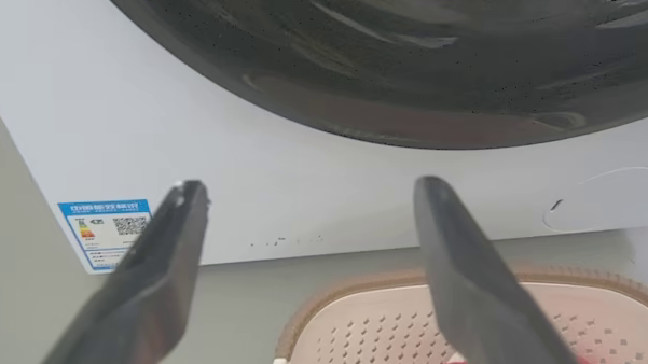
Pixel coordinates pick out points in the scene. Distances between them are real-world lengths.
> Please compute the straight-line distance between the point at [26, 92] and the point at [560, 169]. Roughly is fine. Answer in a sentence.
Between the point at [26, 92] and the point at [560, 169], the distance is 42 cm.
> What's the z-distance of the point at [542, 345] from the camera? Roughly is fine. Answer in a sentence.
The range from the camera to the point at [542, 345] is 7 cm.
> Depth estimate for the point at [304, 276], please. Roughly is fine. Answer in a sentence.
As far as I can tell, the point at [304, 276] is 55 cm from the camera.
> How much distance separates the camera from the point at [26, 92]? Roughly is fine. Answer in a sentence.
Along the camera's viewing axis, the point at [26, 92] is 32 cm out.
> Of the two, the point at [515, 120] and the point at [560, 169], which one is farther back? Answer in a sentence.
Between the point at [515, 120] and the point at [560, 169], the one lying at greater depth is the point at [560, 169].
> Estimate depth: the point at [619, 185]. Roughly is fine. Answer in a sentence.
The point at [619, 185] lies at roughly 51 cm from the camera.
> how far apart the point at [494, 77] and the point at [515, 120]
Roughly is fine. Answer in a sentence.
A string stretched from the point at [494, 77] to the point at [515, 120] would measure 4 cm.
